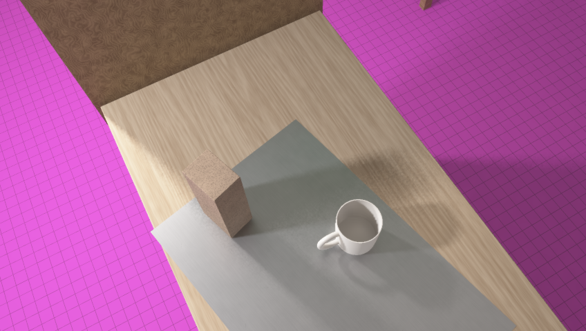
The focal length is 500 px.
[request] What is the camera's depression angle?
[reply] 63 degrees.
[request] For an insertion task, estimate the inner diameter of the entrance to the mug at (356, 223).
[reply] 0.075 metres.
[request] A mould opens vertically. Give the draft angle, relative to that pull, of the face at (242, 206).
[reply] 0 degrees.
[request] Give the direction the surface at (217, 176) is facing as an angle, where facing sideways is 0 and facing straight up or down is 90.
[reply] 90 degrees.
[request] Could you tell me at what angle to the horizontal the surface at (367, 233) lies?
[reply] 0 degrees.
